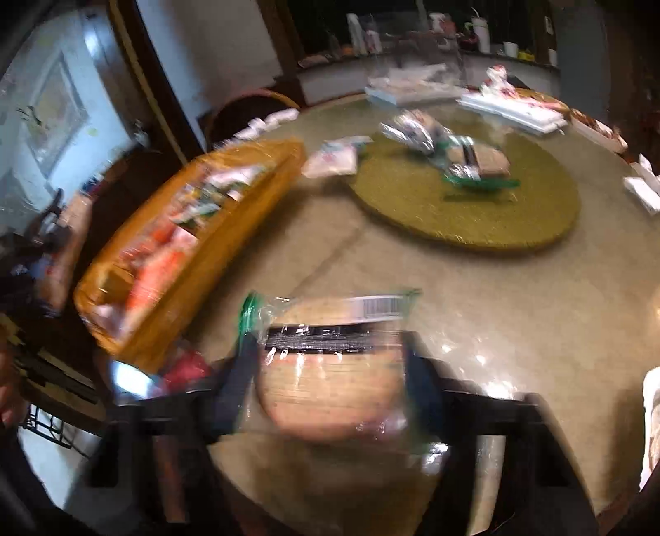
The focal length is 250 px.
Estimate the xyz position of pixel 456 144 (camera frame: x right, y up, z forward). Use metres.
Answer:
(0.157, 0.157, 0.250)

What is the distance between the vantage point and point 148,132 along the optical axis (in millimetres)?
984

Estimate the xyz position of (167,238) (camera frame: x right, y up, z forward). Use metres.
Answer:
(-0.182, 0.041, 0.248)

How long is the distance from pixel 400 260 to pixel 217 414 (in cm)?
19.0

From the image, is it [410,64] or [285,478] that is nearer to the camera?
[285,478]

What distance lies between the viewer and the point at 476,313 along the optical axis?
0.546 feet

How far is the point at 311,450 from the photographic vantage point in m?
0.134

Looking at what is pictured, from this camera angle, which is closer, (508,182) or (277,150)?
(508,182)

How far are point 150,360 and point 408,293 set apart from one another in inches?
8.42

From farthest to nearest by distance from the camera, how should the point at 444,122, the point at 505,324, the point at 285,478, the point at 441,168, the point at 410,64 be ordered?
the point at 410,64 → the point at 444,122 → the point at 441,168 → the point at 505,324 → the point at 285,478

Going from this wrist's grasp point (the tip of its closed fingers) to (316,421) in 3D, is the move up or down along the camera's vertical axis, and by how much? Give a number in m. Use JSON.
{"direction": "down", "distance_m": 0.021}

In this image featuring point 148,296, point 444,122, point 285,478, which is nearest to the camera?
point 285,478

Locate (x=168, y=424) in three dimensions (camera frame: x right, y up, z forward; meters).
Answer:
(-0.046, -0.044, 0.053)

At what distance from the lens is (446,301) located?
0.181 meters

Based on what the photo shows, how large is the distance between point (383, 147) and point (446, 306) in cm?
26.3

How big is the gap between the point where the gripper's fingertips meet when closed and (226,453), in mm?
120

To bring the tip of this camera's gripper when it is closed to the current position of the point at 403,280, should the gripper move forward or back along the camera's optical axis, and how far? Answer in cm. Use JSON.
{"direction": "forward", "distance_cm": 7.5}

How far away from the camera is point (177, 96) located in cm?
120.2

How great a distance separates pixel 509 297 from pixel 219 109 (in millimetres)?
1841

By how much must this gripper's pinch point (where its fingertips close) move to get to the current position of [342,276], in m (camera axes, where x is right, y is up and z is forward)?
(0.012, 0.034, 0.094)

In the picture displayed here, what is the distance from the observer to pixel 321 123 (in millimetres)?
525

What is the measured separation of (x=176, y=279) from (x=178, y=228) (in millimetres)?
106

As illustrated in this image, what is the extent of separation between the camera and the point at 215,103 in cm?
130.6

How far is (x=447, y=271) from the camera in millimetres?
198

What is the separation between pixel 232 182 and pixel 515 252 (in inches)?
12.79

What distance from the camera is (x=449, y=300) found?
181 mm
